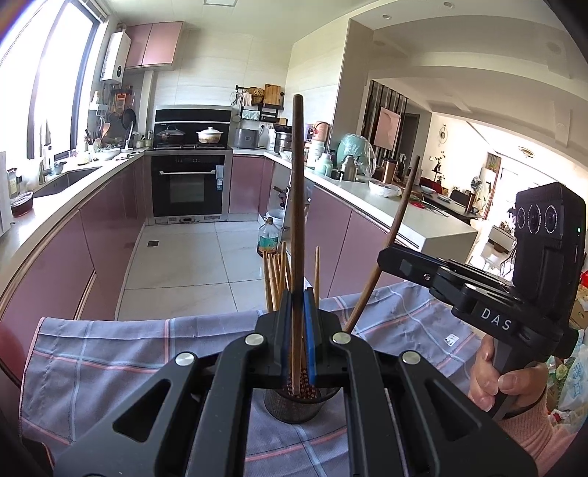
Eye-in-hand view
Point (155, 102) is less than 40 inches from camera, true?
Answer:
No.
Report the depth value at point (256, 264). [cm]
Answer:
181.9 centimeters.
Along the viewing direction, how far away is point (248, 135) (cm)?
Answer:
215.0 centimeters.
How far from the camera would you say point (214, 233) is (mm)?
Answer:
2143 millimeters.
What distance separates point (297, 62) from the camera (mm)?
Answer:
2071 millimeters.
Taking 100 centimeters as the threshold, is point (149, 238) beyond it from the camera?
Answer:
Yes.
